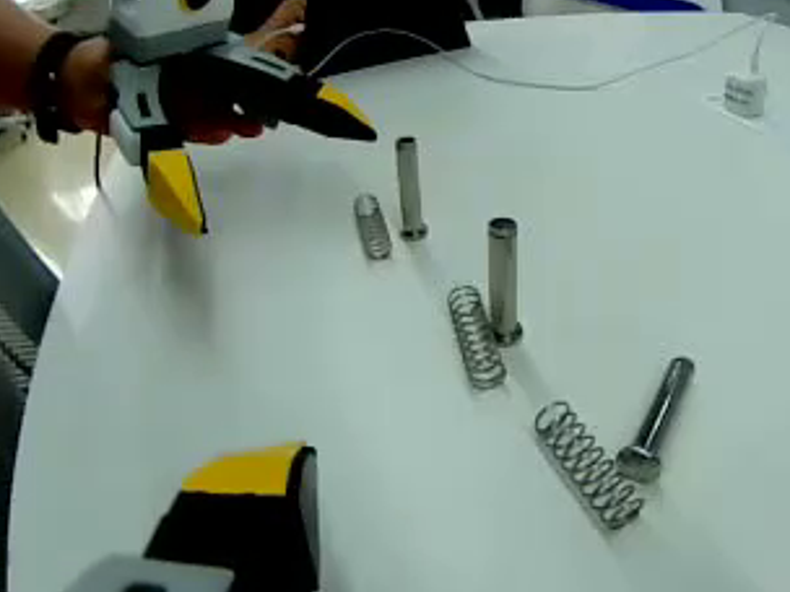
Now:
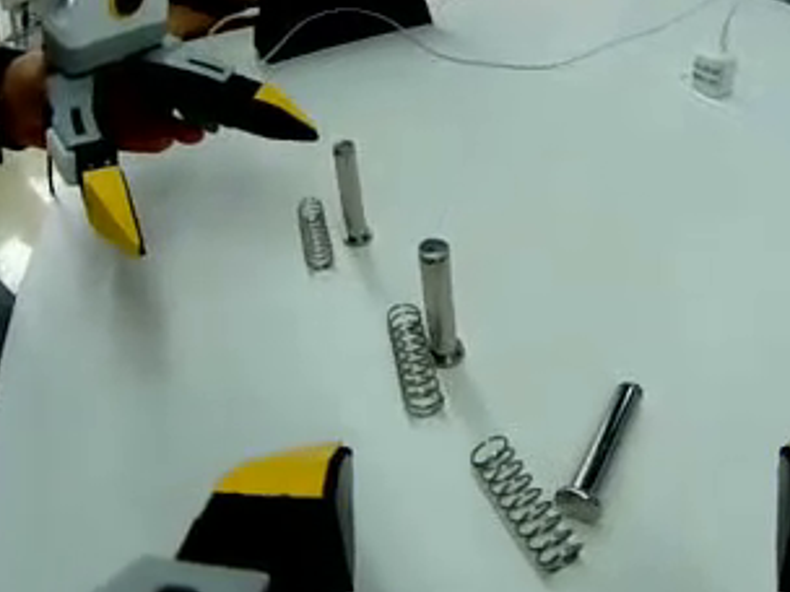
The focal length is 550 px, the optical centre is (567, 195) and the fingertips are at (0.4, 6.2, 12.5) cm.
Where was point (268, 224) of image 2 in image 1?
[326, 216]
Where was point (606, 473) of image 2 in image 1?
[665, 437]
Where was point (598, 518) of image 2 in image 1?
[657, 479]
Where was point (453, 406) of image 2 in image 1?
[514, 379]
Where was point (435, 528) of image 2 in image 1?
[497, 490]
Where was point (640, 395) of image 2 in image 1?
[691, 370]
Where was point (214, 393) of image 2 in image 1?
[265, 373]
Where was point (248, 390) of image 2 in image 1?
[305, 367]
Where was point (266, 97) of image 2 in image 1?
[327, 96]
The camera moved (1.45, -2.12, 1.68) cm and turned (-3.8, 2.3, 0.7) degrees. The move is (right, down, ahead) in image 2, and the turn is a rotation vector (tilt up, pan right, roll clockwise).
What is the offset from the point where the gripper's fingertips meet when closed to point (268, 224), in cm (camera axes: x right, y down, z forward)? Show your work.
Match in image 1: (326, 216)
Lens distortion: significant, but it mostly cancels in the depth
Corrected for the turn = (326, 216) rotated by (3.8, -2.3, -0.7) degrees = (299, 183)
Shift in y = 183 - 224 = -41 px
Pixels from centre = 183 - 195 = -12 px
Depth = (focal length · move down - pixels from centre · move ahead) / shift = (550 · (-2.12) - (-12) · 1.68) / (-41) = (-1166 - (-20.16)) / (-41) = -1145.84 / (-41) = 27.9 cm
Right of the camera ≈ -16.8 cm
Down from the camera ≈ 1.7 cm
Offset = (right, down, depth) - fingertips = (-16.8, 1.7, 27.9) - (0.4, 6.2, 12.5) = (-17.2, -4.5, 15.4) cm
If I closed now, would that point be between the fingertips? no
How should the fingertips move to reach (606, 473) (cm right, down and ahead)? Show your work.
Match in image 1: (665, 437)
Lens distortion: too large to triangulate
Depth ≈ 17.5 cm
Right of the camera ≈ 1.4 cm
Down from the camera ≈ 9.8 cm
Offset = (right, down, depth) - fingertips = (1.4, 9.8, 17.5) - (0.4, 6.2, 12.5) = (1.0, 3.6, 5.0) cm
If I closed now, would that point be between the fingertips? no
